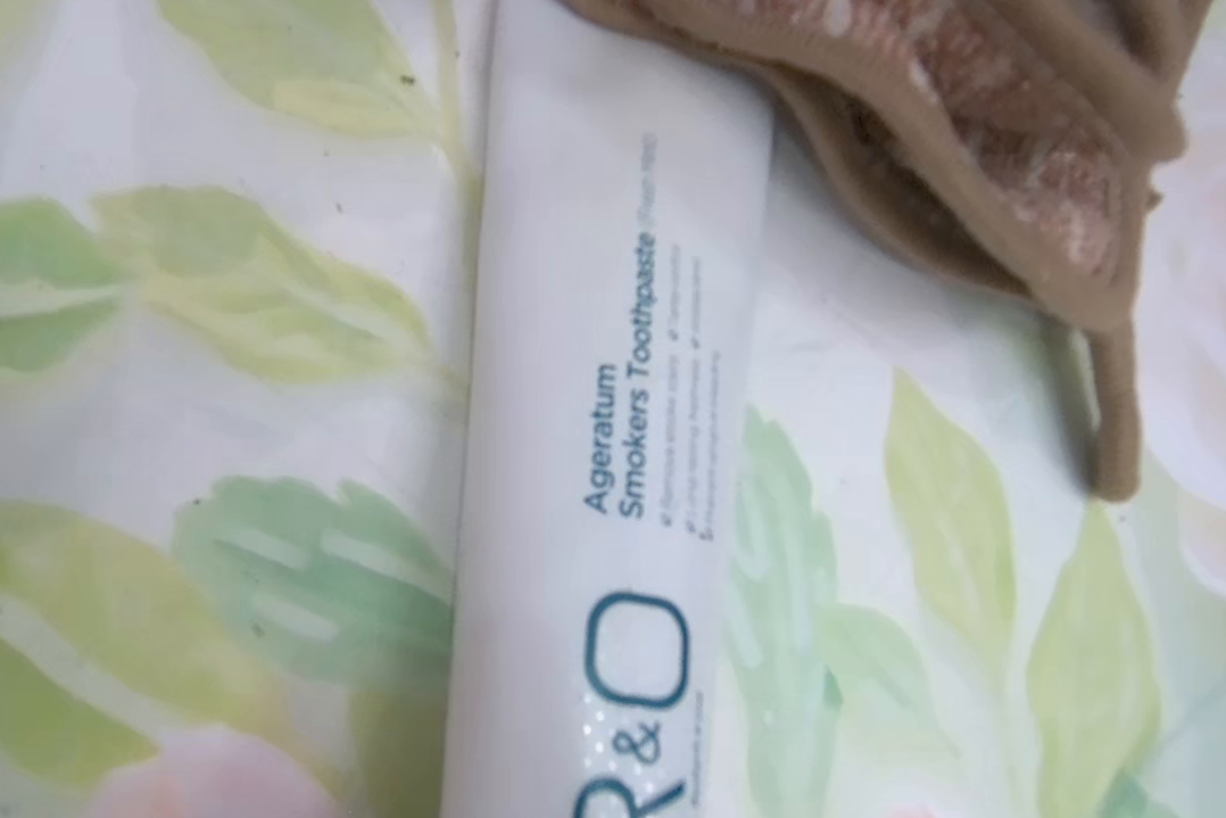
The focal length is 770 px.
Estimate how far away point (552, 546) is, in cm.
9.5
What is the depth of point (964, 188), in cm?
11.0
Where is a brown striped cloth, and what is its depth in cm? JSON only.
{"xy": [968, 10], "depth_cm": 10.9}
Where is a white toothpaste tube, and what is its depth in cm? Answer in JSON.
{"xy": [627, 139], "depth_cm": 10.7}
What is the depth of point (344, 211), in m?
0.105
